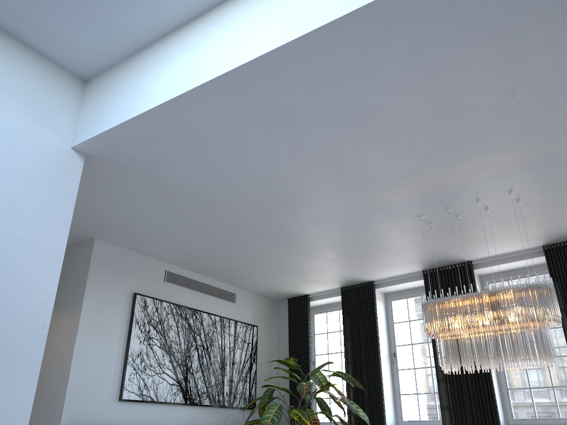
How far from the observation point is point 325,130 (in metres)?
3.88

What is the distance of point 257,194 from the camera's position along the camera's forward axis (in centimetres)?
492

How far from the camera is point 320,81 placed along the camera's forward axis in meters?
3.35

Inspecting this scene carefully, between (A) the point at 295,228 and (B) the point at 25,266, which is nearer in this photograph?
(B) the point at 25,266

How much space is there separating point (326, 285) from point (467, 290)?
7.14 feet

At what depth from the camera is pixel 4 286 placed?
11.1ft

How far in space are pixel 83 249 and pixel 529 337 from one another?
499cm

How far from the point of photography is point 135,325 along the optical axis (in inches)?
242

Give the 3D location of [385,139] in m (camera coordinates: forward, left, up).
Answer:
(3.99, -0.83, 0.44)

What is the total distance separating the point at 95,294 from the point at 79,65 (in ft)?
9.31

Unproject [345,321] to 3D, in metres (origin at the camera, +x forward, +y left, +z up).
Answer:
(7.73, -0.97, -2.03)

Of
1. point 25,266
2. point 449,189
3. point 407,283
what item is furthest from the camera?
point 407,283

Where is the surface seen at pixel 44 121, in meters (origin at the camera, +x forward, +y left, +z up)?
(3.98, 1.94, 0.58)

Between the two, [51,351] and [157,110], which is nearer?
[157,110]

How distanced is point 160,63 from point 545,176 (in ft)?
11.7

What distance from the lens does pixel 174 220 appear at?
18.1ft

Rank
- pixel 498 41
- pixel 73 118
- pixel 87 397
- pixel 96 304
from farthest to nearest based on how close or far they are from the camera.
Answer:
pixel 96 304 → pixel 87 397 → pixel 73 118 → pixel 498 41

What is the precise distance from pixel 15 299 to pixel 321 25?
2779mm

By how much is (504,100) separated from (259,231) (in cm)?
315

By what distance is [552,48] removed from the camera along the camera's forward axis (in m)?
3.05

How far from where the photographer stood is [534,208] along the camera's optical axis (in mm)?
5199

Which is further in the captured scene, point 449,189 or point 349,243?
point 349,243

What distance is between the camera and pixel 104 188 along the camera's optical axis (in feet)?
15.8
